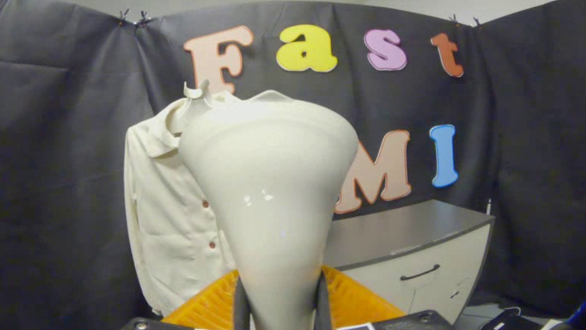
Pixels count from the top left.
Query: What is the distance between the camera and pixel (x=147, y=325)? (Unit: centimetres) Round it. Tell me briefly.
Result: I'd say 6cm.
Query: From where this photo was taken, how far away is the garment steamer seen at (x=272, y=197)? (Unit: centimetres) Round it. Tell me briefly.
Result: 12cm from the camera.
Query: What margin of depth does pixel (x=313, y=35) have over pixel (x=114, y=149)? (Unit: centimetres) Round it. Tell me briefly.
Result: The gap is 22cm.
